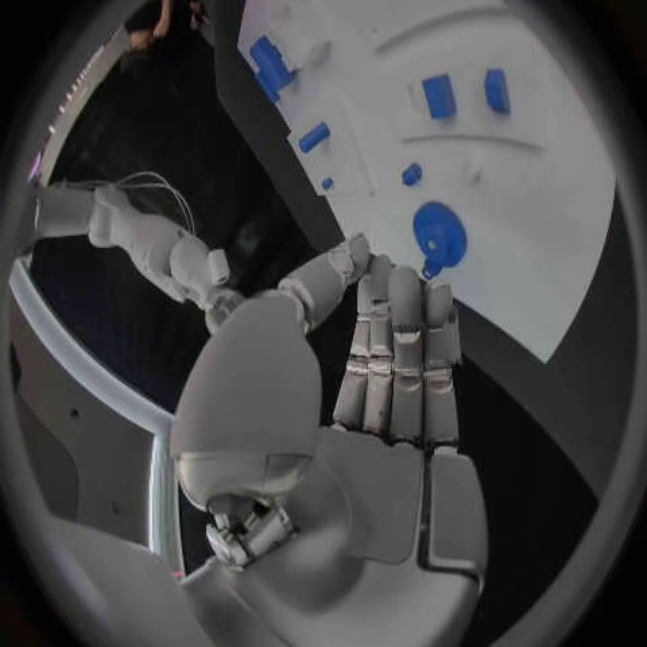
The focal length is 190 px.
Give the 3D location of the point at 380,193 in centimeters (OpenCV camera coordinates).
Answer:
(6.7, -13.0, 20.0)

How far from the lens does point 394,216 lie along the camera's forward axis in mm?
212

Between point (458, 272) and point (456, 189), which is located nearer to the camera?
point (456, 189)

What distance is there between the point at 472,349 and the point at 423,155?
24.5 centimetres

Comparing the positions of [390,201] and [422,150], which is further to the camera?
[390,201]

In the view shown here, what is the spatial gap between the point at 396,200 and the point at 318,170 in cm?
14.6

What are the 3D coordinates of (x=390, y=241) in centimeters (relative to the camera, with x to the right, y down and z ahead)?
(9.7, -10.0, 26.0)

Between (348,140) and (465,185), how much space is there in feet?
0.441

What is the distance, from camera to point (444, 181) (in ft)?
0.391

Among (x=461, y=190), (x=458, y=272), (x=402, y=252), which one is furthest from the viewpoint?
(x=402, y=252)

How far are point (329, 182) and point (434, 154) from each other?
0.563ft

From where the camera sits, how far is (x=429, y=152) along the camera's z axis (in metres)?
0.111

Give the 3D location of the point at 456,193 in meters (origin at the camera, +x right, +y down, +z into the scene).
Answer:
(0.109, -0.088, 0.116)

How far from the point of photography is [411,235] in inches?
8.20

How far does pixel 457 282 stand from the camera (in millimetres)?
185

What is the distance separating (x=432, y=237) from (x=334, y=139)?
15.1cm

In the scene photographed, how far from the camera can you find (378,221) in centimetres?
25.1

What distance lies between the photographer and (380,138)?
0.453 ft

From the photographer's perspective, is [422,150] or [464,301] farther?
[464,301]

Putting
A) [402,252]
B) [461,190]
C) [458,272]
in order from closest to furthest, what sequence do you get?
[461,190]
[458,272]
[402,252]

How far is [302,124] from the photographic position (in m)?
0.207

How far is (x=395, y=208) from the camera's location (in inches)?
7.82

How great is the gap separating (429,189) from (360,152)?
0.088m
